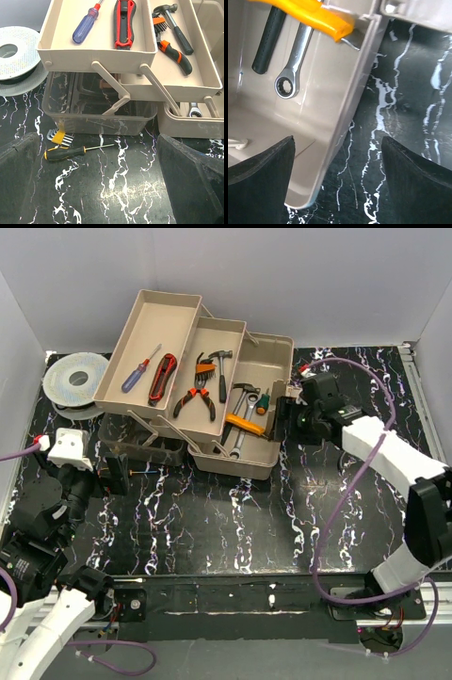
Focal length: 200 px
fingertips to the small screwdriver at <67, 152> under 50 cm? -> Yes.
